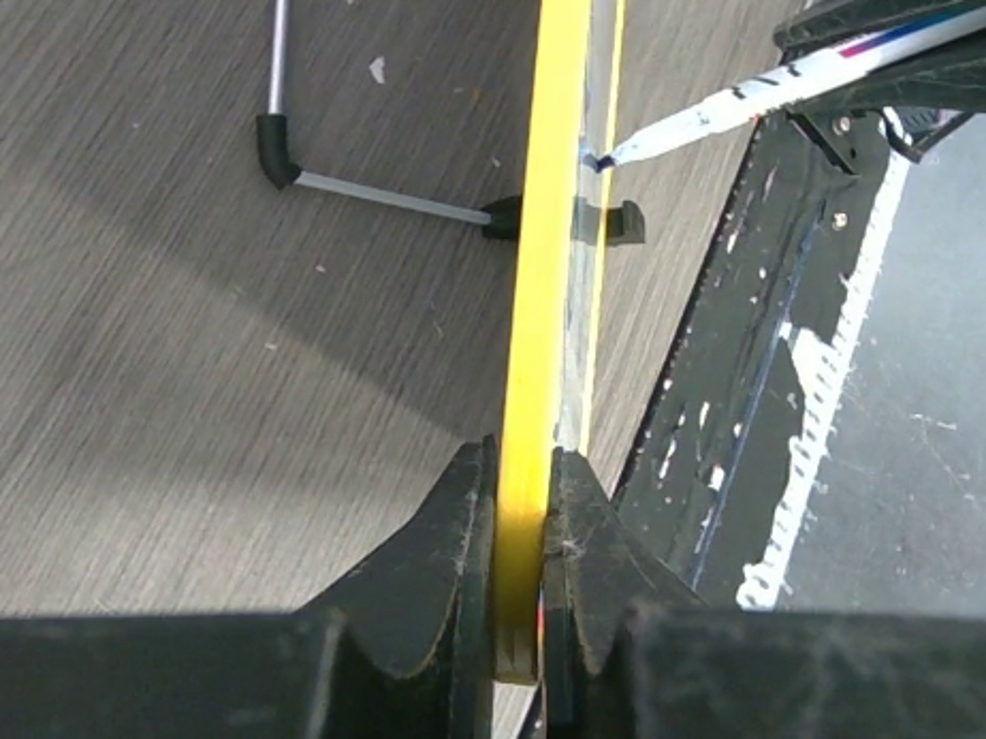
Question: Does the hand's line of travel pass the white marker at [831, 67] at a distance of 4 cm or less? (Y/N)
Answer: N

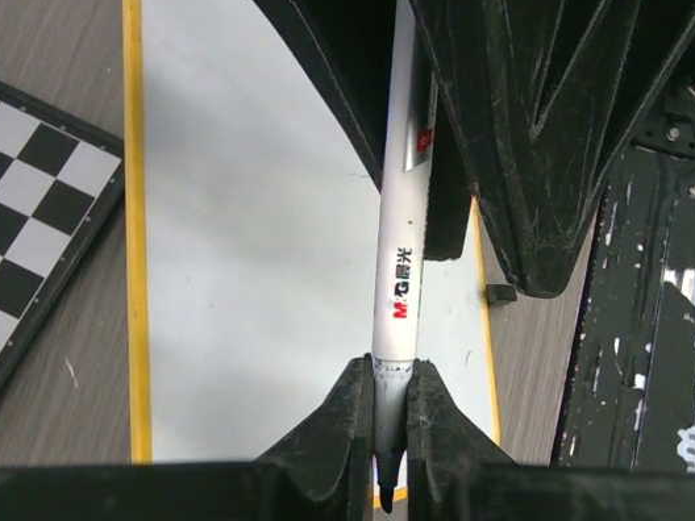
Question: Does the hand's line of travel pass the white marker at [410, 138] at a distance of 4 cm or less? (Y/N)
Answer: N

